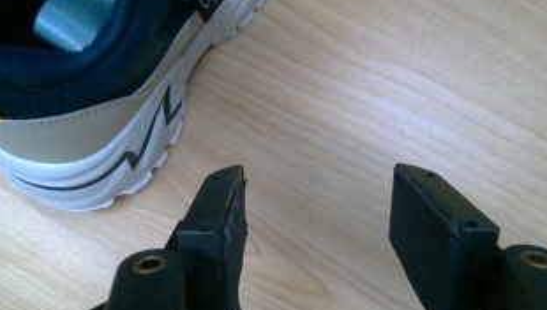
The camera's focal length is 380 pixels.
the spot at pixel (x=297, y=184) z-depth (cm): 20.2
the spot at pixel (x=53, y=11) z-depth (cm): 14.7
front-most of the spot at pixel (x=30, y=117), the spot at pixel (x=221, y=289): spot at pixel (x=221, y=289)
